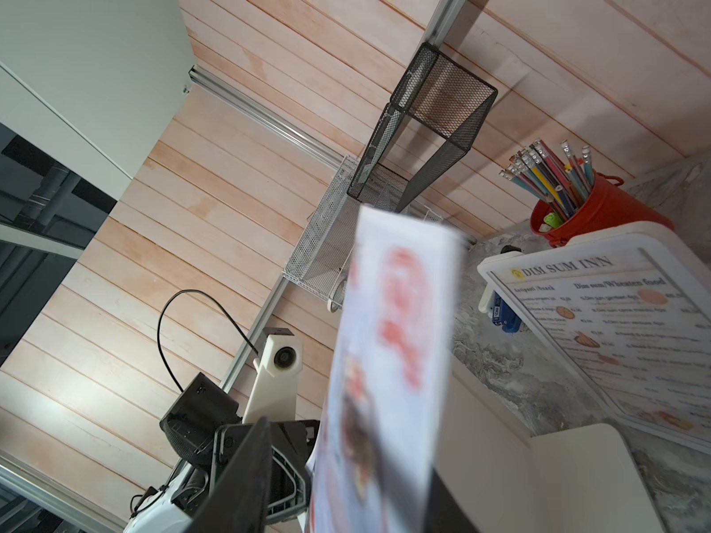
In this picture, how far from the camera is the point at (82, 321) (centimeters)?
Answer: About 72.6 centimetres from the camera.
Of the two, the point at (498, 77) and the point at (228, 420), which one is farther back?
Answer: The point at (498, 77), by depth.
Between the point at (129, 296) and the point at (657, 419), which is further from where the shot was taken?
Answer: The farther one is the point at (129, 296).
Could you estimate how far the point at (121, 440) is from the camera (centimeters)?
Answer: Looks like 71.3 centimetres.
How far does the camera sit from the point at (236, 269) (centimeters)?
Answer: Close to 82.2 centimetres.
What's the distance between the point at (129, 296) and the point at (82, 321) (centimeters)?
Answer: Around 12.8 centimetres.
